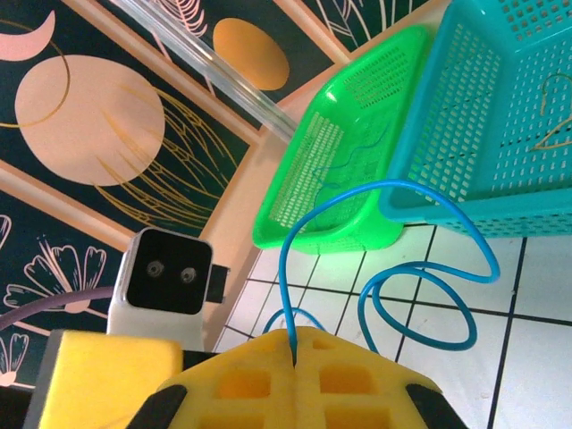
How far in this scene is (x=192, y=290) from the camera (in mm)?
193

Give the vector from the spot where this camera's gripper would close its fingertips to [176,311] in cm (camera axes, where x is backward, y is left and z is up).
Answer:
(-9.4, 6.0, -1.5)

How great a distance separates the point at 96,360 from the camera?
9.4 cm

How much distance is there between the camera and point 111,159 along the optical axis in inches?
26.76

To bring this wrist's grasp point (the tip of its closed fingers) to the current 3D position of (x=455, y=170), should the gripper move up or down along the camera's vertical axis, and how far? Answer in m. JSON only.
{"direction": "up", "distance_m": 0.087}

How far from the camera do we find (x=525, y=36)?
17.32 inches

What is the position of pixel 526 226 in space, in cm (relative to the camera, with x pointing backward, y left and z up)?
(-29.4, -20.3, -0.7)

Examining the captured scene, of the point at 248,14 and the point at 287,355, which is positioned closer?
the point at 287,355

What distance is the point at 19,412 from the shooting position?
193mm

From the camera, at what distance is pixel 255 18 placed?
645 millimetres

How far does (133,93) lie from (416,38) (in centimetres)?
53.8

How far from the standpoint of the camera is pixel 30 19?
0.624 metres

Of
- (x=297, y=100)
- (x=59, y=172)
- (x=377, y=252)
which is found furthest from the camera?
(x=297, y=100)

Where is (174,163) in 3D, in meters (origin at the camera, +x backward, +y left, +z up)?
(-0.745, 0.235, 0.117)

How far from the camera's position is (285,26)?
0.635m

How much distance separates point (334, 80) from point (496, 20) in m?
0.284

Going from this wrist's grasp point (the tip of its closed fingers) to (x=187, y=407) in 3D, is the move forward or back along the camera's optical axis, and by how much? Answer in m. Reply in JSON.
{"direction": "back", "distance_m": 0.035}

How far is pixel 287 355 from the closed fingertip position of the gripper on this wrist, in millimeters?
19

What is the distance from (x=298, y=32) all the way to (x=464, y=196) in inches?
17.22

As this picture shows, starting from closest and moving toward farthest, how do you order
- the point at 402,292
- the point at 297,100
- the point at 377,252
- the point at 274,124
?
the point at 402,292
the point at 377,252
the point at 297,100
the point at 274,124

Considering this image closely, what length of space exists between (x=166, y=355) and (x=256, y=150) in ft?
2.567

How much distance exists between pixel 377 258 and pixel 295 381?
416 millimetres

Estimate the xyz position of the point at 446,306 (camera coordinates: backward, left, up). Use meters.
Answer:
(-0.352, -0.161, -0.088)

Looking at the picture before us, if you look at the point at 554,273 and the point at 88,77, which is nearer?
the point at 554,273

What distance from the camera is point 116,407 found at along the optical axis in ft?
0.289

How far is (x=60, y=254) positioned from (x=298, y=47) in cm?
57.7

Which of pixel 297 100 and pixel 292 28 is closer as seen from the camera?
pixel 292 28
